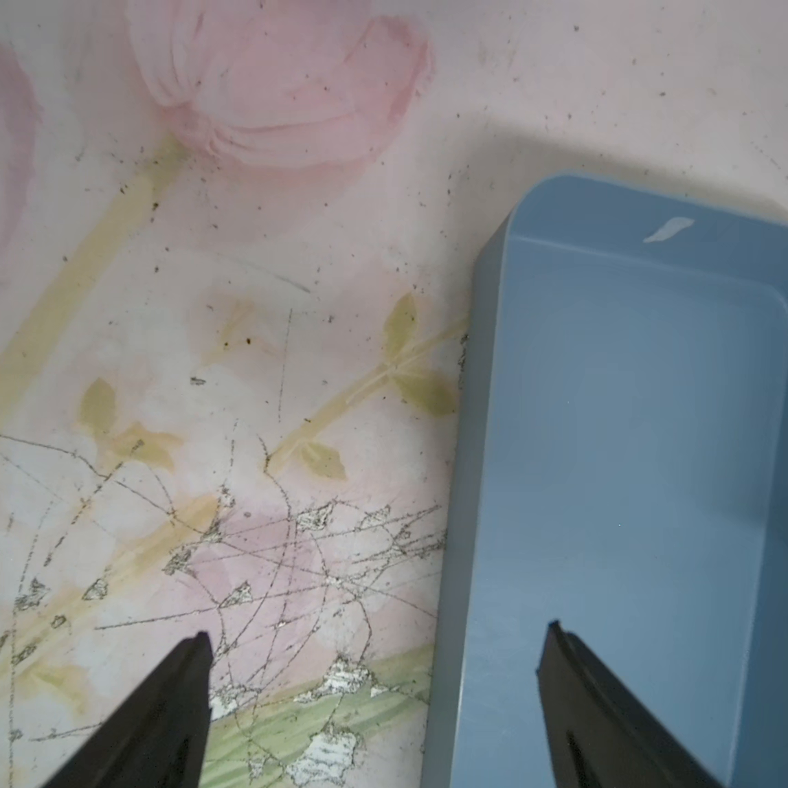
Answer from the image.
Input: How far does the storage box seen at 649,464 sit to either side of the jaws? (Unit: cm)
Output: 12.4 to the right
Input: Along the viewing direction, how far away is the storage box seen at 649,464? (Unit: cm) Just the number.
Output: 21.2
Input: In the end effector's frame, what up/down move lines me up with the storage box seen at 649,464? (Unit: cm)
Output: 3.1 down
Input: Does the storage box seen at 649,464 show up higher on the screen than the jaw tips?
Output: yes
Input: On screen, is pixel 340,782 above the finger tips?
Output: no
